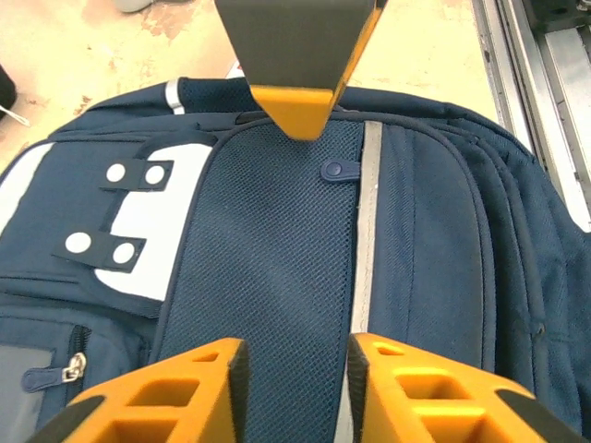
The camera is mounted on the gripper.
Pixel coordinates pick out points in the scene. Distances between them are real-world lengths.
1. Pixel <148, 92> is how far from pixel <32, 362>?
21.6 centimetres
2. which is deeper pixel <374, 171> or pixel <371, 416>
pixel <374, 171>
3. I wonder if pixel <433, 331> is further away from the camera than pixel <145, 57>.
no
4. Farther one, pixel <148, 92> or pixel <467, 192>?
pixel <148, 92>
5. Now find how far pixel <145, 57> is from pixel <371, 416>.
47.0 centimetres
